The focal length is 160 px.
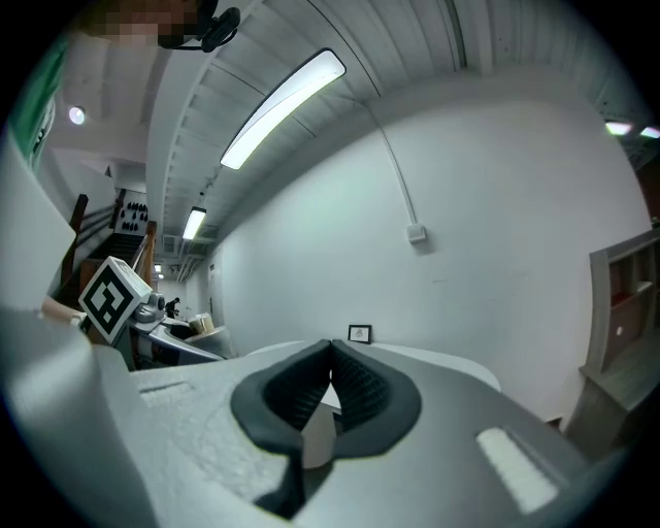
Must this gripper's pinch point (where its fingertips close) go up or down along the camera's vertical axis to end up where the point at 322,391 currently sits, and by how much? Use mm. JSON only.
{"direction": "down", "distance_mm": 39}

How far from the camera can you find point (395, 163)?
2.795ft

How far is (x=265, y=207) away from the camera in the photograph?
5.482ft

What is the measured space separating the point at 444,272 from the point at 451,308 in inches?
7.25

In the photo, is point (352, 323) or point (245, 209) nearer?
point (352, 323)

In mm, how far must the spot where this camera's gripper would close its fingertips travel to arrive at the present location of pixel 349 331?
927

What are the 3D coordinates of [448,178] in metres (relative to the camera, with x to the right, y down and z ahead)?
(0.642, -0.465, 0.677)

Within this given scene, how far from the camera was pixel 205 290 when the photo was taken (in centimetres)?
311.2

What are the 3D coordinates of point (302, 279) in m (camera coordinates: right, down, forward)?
(-0.230, 0.135, 1.234)

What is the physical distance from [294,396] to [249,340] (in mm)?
2158

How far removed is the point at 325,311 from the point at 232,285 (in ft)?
5.681

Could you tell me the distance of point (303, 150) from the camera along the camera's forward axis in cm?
138.1

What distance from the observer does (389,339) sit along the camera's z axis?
0.812 meters

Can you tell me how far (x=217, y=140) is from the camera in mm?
1078

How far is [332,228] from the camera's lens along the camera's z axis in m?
1.102

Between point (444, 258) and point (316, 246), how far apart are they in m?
0.854

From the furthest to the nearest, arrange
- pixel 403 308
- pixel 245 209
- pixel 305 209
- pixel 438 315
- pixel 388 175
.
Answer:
pixel 245 209 → pixel 305 209 → pixel 388 175 → pixel 403 308 → pixel 438 315

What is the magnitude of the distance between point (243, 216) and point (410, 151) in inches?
84.43

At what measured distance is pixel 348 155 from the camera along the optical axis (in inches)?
41.95

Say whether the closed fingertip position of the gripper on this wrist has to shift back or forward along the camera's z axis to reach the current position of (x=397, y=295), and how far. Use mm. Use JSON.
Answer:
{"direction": "forward", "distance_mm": 708}

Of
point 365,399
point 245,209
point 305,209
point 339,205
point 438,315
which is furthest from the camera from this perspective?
point 245,209

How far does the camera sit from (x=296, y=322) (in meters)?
1.249

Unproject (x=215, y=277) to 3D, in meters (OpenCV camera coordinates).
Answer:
(-2.299, 0.291, 2.659)

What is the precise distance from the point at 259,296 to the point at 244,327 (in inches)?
24.24

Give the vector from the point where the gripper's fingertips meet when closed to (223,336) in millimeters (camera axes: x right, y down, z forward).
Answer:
(-135, 44, 63)

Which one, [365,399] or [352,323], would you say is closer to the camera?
[365,399]

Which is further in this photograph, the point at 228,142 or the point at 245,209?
the point at 245,209
